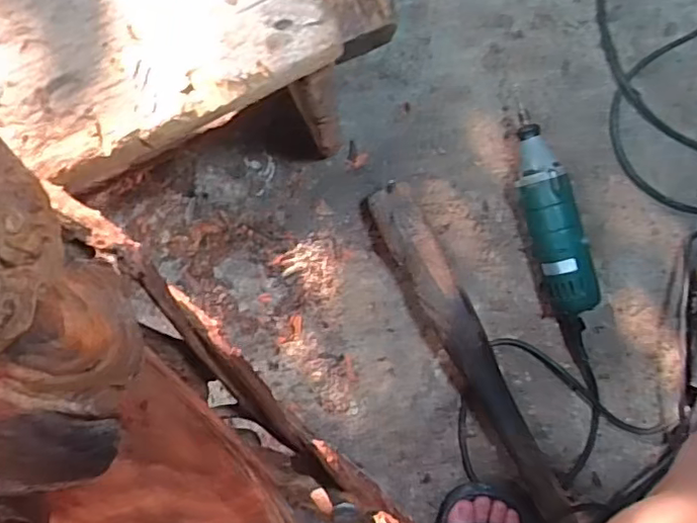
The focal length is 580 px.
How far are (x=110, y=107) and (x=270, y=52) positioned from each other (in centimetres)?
8.7

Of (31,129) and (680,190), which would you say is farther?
(680,190)

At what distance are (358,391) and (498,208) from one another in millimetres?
246

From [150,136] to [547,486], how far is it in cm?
50.2

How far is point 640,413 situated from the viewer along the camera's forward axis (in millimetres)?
625

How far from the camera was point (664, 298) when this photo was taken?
603 millimetres

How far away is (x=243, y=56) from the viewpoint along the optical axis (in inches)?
12.13

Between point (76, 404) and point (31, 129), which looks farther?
point (31, 129)

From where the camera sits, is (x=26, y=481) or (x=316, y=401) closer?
(x=26, y=481)

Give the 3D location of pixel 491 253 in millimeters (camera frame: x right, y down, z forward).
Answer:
(153, -9, 609)

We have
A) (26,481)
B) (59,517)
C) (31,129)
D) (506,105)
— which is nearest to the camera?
(26,481)

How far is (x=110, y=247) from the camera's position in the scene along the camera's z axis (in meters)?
0.312

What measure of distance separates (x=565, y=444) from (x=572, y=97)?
0.376 metres

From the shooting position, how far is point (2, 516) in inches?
7.78

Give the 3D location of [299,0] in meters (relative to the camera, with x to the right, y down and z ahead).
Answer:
(-0.025, -0.138, 0.307)

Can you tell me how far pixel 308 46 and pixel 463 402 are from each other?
0.439 m

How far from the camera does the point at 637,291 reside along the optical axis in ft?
1.973

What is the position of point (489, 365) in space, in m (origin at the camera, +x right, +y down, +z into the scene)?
(0.142, 0.105, 0.577)

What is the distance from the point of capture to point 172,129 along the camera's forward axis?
31.1 centimetres

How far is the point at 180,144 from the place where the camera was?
54.0cm

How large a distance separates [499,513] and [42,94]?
54.4 cm

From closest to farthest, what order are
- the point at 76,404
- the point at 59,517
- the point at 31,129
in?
1. the point at 76,404
2. the point at 59,517
3. the point at 31,129

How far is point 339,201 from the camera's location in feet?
1.985
